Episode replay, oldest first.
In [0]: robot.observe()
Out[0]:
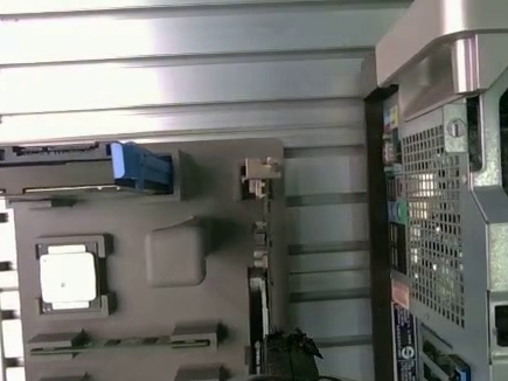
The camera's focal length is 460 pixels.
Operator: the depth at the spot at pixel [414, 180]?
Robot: 0.304 metres.
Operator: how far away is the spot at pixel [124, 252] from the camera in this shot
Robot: It's 0.372 metres away.
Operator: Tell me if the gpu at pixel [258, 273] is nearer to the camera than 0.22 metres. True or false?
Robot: False
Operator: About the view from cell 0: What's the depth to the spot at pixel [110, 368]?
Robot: About 0.370 metres from the camera.
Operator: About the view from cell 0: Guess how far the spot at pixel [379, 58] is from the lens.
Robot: Depth: 0.316 metres.
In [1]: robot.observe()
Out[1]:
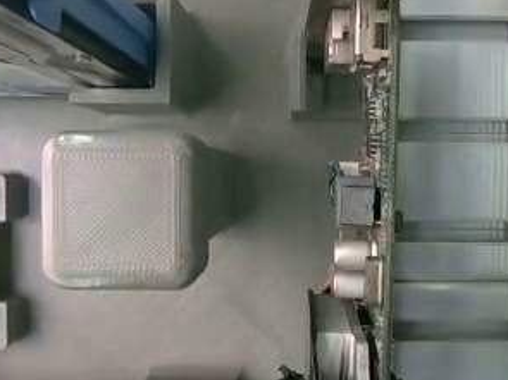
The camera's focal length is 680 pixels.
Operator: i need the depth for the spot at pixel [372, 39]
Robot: Approximately 0.130 metres.
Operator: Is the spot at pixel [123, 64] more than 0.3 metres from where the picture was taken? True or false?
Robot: False
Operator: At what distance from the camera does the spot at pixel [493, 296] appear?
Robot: About 0.264 metres.
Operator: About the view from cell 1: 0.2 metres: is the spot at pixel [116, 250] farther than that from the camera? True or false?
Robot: False
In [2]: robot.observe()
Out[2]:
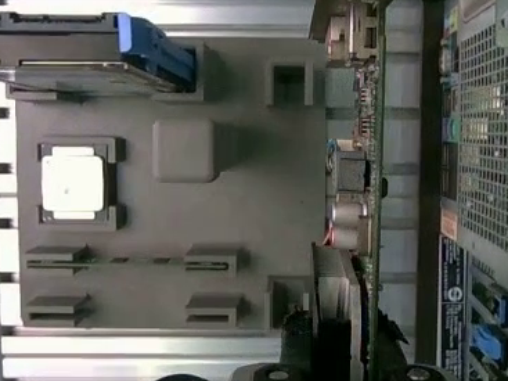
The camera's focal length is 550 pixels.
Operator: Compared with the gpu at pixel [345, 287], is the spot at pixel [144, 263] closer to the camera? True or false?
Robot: False
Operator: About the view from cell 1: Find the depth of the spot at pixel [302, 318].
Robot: Somewhere near 0.263 metres.
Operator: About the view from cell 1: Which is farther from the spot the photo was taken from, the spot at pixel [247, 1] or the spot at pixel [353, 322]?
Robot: The spot at pixel [247, 1] lies farther out.
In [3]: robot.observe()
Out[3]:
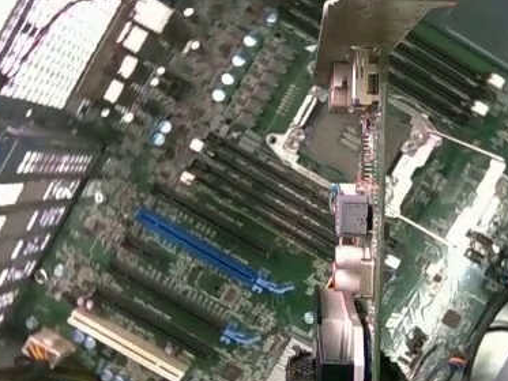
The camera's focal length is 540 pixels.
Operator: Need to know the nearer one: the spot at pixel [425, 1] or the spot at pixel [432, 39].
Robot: It looks like the spot at pixel [425, 1] is nearer.
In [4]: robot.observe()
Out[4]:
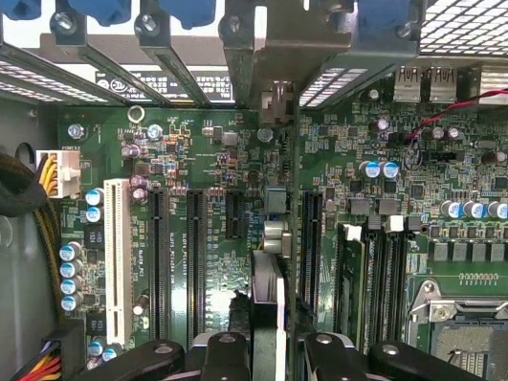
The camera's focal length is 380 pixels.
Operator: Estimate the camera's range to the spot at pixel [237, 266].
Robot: 0.206 metres from the camera.
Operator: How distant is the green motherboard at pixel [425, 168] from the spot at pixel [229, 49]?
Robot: I get 0.150 metres.
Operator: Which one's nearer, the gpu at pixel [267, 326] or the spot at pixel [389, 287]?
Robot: The gpu at pixel [267, 326].
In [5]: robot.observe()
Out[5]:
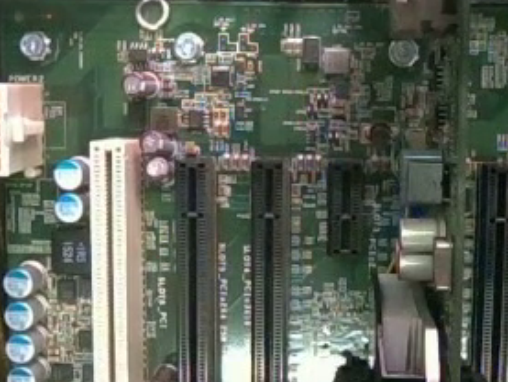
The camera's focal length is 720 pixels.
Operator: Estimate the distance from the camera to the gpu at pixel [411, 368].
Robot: Its depth is about 0.124 metres.
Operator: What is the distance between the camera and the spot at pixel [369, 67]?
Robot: It's 0.194 metres away.
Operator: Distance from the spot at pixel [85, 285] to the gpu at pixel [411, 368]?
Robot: My estimate is 0.116 metres.
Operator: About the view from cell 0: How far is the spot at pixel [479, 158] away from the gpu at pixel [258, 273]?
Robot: They're about 0.152 metres apart.
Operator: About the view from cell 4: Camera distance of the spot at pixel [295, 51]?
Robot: It's about 0.096 metres away.
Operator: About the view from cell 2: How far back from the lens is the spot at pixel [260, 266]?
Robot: Its depth is about 0.396 metres.
